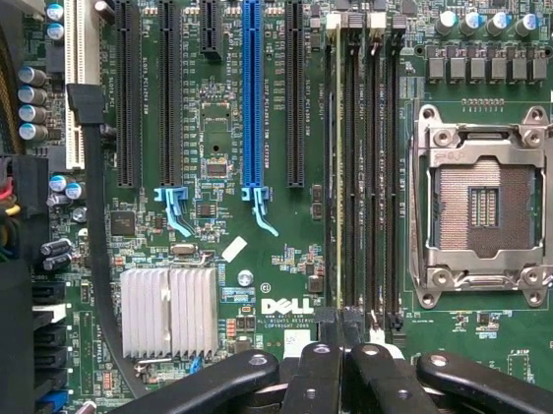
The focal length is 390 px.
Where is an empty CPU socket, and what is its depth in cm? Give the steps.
Pixel: (485, 205)
Opposite edges: (482, 125), (484, 292)
Size in the image = √((484 − 482)² + (292 − 125)²) = 167 px
Actual size ≈ 8.4 cm
Depth = focal length × actual size / size in the image = 390 × 8.4 / 167 = 19.6 cm
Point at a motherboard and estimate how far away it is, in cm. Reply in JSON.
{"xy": [225, 127], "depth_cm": 19.4}
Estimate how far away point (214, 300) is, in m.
0.19
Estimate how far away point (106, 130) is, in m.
0.18
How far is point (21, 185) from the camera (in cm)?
17.2
